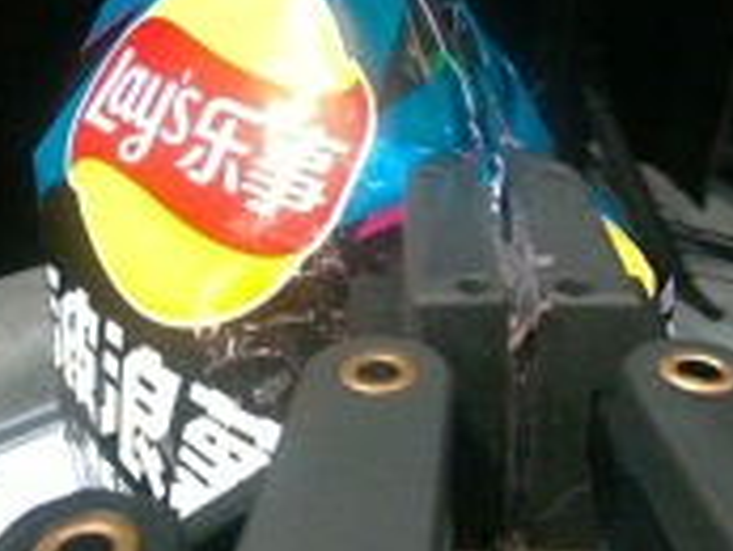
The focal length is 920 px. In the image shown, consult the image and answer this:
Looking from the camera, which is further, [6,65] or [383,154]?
[6,65]

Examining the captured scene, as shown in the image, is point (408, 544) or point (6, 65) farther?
point (6, 65)

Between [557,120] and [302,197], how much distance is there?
1.485 m

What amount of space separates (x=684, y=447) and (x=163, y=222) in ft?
0.324

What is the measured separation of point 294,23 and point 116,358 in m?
0.062

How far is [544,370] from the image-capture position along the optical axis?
8.1 centimetres

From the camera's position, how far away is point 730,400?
0.068 metres

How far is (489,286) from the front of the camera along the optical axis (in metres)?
0.082

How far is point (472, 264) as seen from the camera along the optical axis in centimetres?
8.5

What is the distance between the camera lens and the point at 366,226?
116 mm

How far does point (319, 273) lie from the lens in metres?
0.119

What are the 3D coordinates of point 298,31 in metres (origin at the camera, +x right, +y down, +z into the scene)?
(-0.010, -0.036, 0.132)

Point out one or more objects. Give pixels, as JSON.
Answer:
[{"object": "chips bag", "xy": [218, 205]}]

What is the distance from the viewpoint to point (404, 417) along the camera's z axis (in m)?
0.069

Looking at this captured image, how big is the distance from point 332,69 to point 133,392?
0.202 ft

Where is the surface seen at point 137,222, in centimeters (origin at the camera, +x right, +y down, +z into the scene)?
(-3.7, -0.9, 14.9)

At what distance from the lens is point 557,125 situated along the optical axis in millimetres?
1556

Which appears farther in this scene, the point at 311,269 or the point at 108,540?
the point at 311,269
